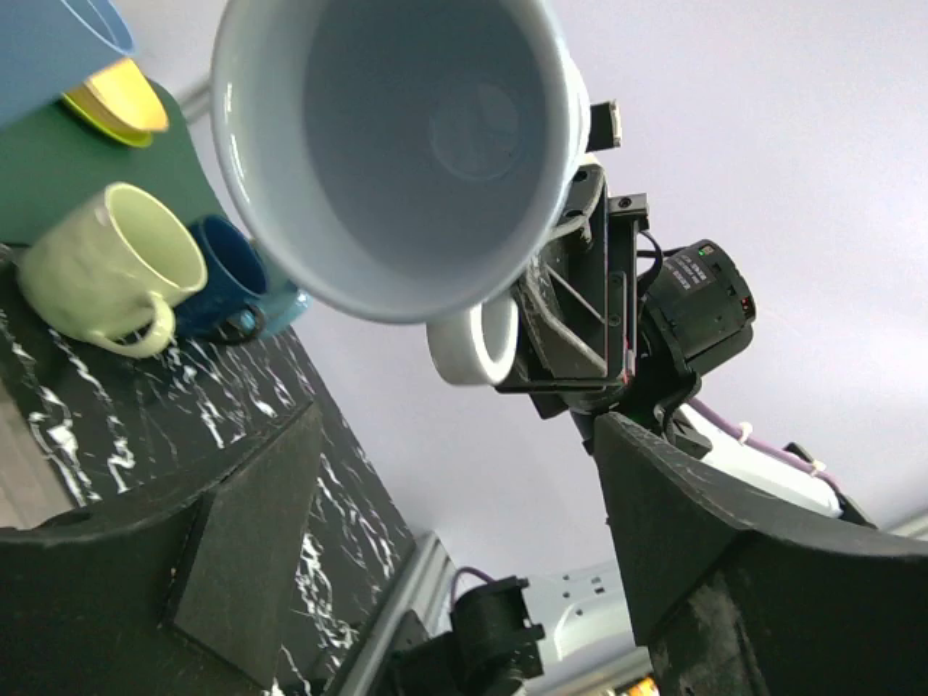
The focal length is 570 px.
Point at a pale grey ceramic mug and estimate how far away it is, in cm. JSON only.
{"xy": [400, 138], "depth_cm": 14.6}
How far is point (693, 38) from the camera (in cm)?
73.6
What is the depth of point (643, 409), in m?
0.341
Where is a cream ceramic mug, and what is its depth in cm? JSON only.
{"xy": [108, 274], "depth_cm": 36.7}
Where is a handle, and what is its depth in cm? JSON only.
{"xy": [160, 334], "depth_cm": 36.8}
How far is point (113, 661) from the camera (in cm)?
6.4
